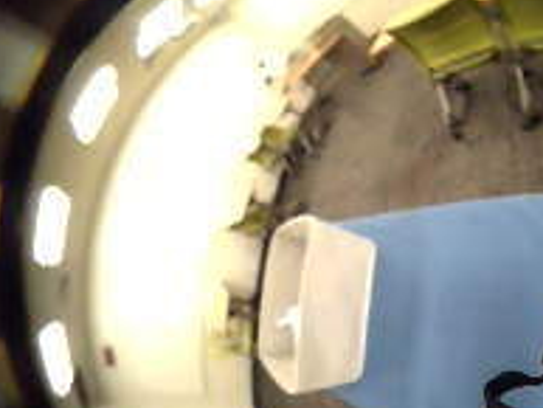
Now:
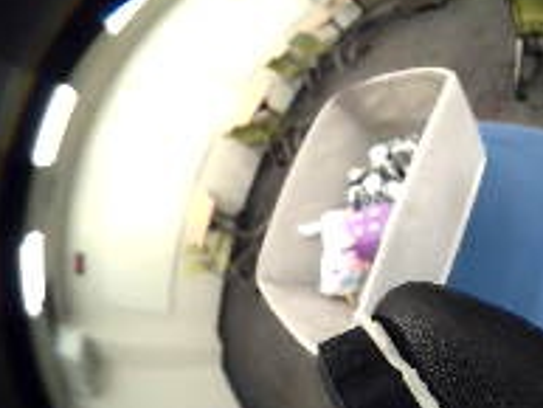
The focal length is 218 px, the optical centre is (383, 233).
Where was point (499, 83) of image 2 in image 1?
[436, 129]
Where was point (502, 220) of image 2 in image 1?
[383, 286]
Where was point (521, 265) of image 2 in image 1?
[398, 315]
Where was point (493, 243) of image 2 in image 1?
[381, 303]
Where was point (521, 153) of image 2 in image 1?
[391, 231]
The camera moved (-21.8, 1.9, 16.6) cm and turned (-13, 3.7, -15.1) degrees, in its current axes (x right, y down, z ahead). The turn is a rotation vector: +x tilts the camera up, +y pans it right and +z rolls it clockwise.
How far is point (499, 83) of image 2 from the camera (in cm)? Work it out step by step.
Match in image 1: (436, 129)
Lens distortion: too large to triangulate
Depth by eye ≈ 110.8 cm
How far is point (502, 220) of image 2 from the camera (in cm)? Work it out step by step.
Match in image 1: (383, 286)
Lens distortion: too large to triangulate
Depth by eye ≈ 29.7 cm
